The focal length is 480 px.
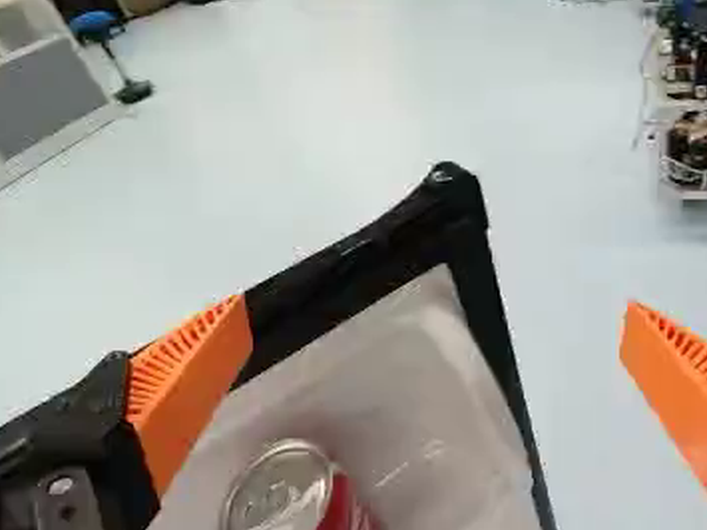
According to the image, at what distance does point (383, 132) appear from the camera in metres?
2.177

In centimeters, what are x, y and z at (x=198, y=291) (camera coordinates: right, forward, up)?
(-50.1, 172.5, -8.2)

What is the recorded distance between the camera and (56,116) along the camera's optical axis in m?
3.505

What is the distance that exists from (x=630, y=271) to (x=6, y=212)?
10.544ft

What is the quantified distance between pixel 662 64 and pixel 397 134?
1.202 metres

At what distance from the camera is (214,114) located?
3.137m

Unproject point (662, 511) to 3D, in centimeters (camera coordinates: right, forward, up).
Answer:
(50.7, 74.8, -40.8)

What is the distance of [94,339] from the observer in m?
1.726

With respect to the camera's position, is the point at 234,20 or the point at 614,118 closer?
the point at 614,118

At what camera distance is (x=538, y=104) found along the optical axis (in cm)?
189.6

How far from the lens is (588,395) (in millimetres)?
936

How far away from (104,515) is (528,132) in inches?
74.44

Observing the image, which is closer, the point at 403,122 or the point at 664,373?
the point at 664,373

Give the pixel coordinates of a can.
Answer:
(311, 523)

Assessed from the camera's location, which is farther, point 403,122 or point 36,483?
point 403,122

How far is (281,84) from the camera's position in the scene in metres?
3.199

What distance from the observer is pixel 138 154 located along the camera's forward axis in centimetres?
303.1

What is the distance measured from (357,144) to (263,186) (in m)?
0.454
